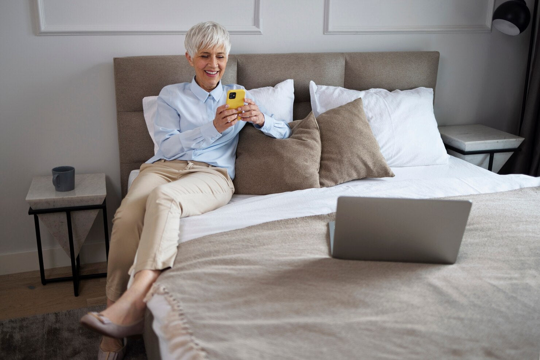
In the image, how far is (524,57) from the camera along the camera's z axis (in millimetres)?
3230

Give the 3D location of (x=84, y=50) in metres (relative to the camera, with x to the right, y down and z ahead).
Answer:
(-0.98, -0.68, 2.44)

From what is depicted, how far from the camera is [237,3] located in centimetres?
259

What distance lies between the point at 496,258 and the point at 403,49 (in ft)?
6.02

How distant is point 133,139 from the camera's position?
98.3 inches

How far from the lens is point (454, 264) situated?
149 centimetres

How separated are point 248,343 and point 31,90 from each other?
197cm

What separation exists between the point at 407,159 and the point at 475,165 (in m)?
0.45

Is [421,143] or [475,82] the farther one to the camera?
[475,82]

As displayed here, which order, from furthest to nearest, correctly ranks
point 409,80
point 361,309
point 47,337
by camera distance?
point 409,80
point 47,337
point 361,309

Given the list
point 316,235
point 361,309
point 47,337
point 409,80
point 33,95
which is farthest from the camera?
point 409,80

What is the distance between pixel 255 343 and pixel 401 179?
1.53m

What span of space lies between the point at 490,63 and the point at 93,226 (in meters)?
2.81

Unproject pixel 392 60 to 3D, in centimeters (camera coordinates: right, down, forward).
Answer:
(75, -73, 282)

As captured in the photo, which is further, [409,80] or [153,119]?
[409,80]

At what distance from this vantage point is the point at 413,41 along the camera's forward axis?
9.81 ft

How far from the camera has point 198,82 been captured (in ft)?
7.43

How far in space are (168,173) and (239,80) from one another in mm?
780

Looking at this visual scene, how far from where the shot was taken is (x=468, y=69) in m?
3.16

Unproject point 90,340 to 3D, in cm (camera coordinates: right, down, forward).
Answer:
(-79, 71, 204)

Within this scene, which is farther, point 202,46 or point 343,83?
point 343,83

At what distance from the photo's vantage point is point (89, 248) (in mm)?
2697

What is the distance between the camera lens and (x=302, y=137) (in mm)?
2256
